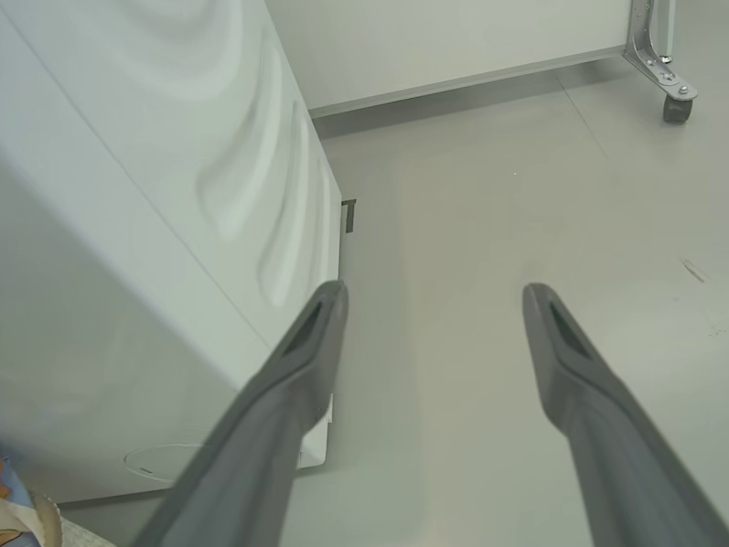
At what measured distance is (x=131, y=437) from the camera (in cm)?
37.0

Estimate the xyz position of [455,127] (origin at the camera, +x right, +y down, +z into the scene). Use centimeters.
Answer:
(16.4, -26.6, 80.0)

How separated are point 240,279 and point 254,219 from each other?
6.3cm

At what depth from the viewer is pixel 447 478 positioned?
1.392ft

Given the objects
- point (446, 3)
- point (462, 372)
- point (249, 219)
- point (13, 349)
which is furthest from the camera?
point (446, 3)

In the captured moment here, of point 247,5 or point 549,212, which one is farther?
point 549,212

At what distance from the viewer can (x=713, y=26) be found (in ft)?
2.656

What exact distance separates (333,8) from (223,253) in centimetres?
52.0

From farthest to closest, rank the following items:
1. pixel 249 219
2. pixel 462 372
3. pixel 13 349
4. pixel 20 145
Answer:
1. pixel 462 372
2. pixel 249 219
3. pixel 13 349
4. pixel 20 145

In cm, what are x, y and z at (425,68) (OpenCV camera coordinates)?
(10.1, -34.6, 73.9)

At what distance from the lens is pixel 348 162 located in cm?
81.2

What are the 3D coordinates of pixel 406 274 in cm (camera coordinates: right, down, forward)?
(5.5, 0.1, 60.4)

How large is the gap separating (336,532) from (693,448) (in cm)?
32.9

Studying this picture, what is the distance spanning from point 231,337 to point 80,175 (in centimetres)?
14.1

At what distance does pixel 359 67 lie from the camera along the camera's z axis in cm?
73.8

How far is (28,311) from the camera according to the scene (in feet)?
0.817

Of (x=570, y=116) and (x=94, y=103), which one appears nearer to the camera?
(x=94, y=103)

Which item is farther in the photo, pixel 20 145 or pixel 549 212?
pixel 549 212

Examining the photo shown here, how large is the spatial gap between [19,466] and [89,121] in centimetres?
33.9

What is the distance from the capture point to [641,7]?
67.1cm

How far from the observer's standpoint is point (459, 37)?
703 mm

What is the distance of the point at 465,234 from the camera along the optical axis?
2.037ft

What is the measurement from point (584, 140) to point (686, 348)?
0.388 meters
